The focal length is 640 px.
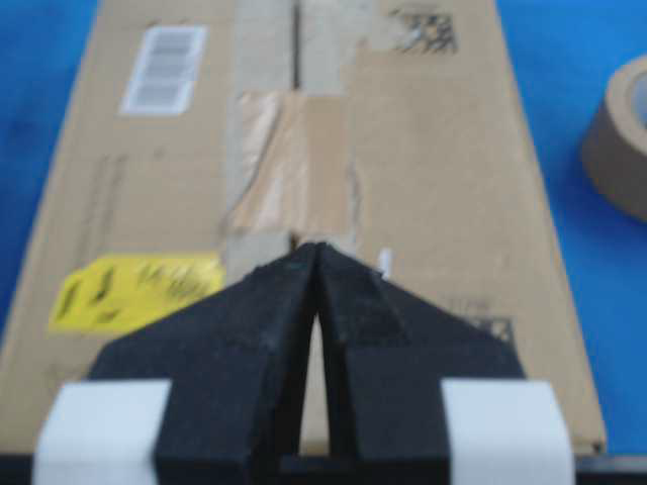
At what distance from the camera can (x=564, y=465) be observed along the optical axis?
0.06 meters

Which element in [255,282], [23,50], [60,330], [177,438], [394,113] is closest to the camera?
[177,438]

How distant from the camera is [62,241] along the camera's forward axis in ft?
0.83

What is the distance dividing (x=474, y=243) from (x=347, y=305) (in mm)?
169

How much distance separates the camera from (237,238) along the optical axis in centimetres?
25.2

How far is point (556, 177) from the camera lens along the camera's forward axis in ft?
1.37

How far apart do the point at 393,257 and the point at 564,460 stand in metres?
0.19

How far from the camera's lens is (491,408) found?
0.07 meters

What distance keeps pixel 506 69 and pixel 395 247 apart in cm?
12.0

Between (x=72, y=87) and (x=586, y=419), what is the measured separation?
396 millimetres

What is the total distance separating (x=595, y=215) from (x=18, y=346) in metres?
0.34

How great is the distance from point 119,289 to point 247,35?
0.474 feet

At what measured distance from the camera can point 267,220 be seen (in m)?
0.26

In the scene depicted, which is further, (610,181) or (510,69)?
(610,181)

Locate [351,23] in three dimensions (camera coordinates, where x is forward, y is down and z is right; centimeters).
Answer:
(32.7, -10.9, 2.0)

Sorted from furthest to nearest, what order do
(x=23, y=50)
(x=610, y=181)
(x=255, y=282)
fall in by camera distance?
(x=23, y=50), (x=610, y=181), (x=255, y=282)

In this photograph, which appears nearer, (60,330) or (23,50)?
(60,330)

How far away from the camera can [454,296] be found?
0.24m

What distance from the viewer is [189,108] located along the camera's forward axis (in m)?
0.29

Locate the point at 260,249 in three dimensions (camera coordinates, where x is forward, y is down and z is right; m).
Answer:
(0.249, 0.004, -0.020)

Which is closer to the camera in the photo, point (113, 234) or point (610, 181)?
point (113, 234)

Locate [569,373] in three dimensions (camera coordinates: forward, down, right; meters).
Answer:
(0.225, 0.047, 0.090)

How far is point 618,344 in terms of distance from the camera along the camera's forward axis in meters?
0.35
